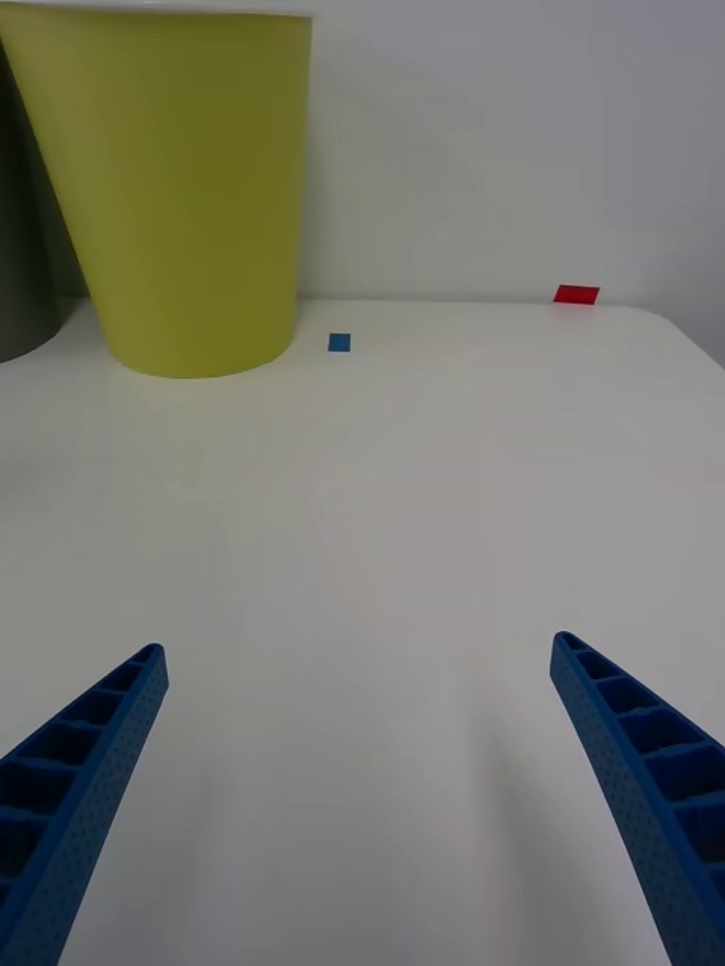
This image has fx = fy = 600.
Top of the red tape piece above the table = 0.6 inches
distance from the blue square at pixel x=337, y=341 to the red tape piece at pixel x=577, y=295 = 10.6 inches
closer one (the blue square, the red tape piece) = The blue square
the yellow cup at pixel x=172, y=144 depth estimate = 13.7 inches
